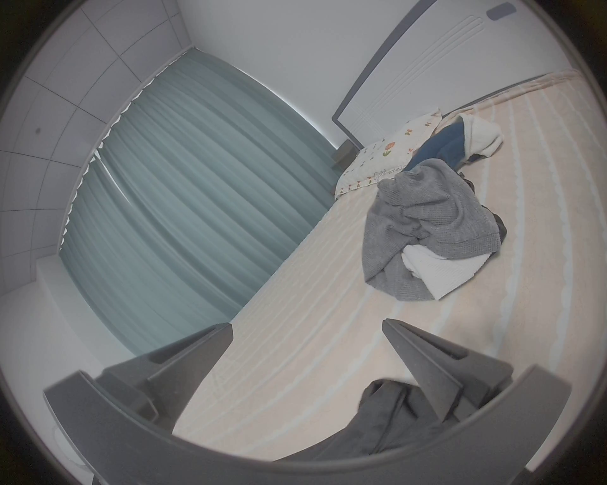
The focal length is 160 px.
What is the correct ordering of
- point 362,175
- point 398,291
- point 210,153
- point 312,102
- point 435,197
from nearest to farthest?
point 435,197
point 398,291
point 362,175
point 312,102
point 210,153

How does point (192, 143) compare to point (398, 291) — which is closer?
point (398, 291)

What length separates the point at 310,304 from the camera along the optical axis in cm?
45.0

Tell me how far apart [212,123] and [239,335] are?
1672mm

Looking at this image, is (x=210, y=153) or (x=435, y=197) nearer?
(x=435, y=197)

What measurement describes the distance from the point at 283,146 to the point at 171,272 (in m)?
1.533

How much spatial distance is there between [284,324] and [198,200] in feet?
4.191

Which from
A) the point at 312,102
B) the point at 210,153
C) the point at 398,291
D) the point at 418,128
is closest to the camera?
the point at 398,291

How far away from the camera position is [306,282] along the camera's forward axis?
58.1 cm

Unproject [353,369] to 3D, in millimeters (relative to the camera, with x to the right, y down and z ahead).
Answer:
(78, 193, 205)

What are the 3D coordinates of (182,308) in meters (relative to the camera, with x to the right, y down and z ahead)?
(-1.152, 0.635, 1.289)

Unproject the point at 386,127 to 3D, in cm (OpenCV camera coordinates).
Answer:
(50.1, -69.1, 78.4)

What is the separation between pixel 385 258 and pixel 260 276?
128.0 centimetres

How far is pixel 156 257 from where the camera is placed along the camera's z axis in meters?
1.197

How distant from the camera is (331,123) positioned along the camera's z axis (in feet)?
3.741

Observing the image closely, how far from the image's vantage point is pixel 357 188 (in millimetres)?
855

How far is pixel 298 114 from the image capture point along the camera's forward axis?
1.283 meters

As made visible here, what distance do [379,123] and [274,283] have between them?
115.5 centimetres

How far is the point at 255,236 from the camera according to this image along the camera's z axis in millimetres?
1355

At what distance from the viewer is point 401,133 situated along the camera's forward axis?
1.839ft

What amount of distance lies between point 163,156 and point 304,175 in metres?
1.331

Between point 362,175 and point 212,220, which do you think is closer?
point 362,175

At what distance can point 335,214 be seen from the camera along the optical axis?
0.897m
